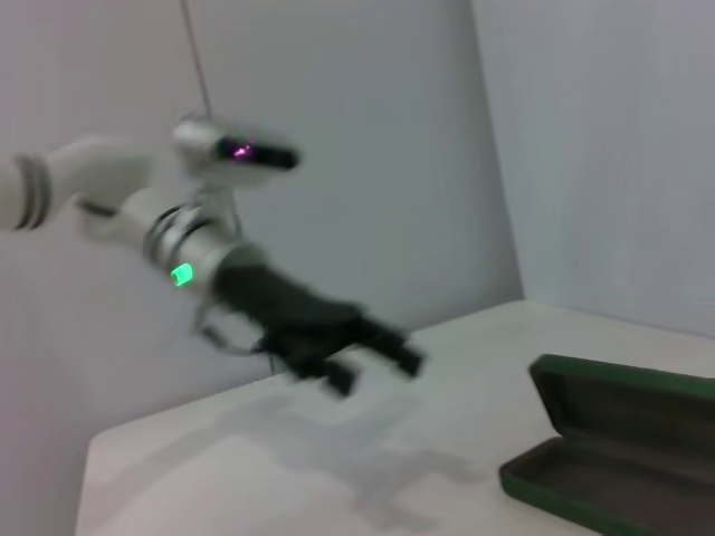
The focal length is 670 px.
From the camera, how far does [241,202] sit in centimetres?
82.4

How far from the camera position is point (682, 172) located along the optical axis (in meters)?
0.642

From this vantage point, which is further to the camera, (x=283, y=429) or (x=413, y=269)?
(x=413, y=269)

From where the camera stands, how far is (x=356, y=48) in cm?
86.3

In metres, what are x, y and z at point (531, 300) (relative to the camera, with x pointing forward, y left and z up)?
(0.936, -0.230, -0.043)

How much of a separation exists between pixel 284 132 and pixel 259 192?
0.081 m

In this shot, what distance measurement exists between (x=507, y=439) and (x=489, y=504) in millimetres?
92

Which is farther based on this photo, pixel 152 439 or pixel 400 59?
pixel 400 59

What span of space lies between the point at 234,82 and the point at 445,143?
29.3cm

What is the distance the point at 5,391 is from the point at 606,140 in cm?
70.7

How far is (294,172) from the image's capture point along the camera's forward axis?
0.846 m

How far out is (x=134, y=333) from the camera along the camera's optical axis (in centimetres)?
79.2

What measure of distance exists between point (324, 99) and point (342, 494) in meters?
0.518

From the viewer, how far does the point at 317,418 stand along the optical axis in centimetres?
65.7

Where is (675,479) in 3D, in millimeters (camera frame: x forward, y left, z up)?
(409, -186, -126)

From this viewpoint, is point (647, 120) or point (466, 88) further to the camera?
point (466, 88)

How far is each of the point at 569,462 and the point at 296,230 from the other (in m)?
0.490

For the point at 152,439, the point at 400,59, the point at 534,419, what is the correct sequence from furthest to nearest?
the point at 400,59 → the point at 152,439 → the point at 534,419

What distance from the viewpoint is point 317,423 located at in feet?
2.115

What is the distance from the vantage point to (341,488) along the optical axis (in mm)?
511

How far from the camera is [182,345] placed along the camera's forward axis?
81.3 cm

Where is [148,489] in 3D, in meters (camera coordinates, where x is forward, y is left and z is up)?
(0.585, 0.186, -0.189)

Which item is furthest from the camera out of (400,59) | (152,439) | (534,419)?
(400,59)
